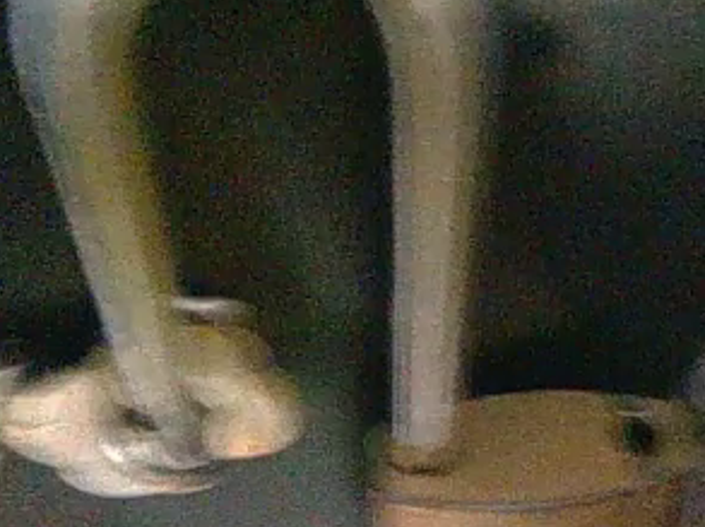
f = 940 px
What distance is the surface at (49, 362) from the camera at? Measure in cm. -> About 9.3 centimetres from the camera.
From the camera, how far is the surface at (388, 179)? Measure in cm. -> 8.3 centimetres or so.
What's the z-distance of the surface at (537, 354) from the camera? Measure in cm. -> 9.6 centimetres or so.
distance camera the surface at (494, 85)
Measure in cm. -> I'd say 7.9 centimetres.
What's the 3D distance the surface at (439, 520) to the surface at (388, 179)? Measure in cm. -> Around 3.4 centimetres.
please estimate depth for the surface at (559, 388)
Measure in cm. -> Depth: 9.9 centimetres.
